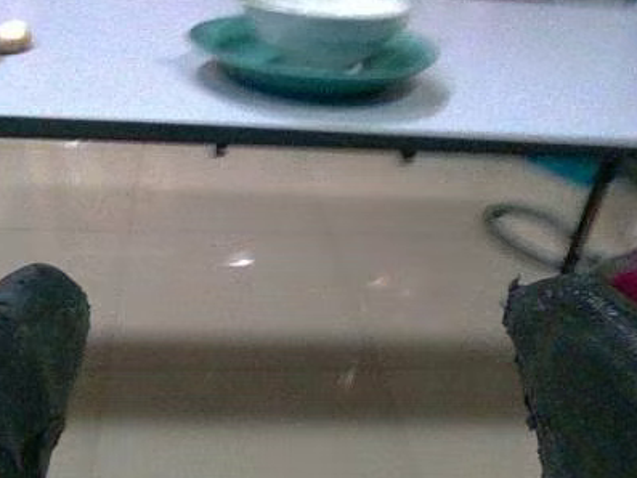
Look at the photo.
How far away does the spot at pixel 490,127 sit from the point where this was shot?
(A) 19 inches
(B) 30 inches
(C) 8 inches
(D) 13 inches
A
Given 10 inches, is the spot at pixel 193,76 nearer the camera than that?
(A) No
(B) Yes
A
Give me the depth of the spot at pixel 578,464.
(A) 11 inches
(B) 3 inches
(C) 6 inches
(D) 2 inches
B
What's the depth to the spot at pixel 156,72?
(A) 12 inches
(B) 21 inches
B
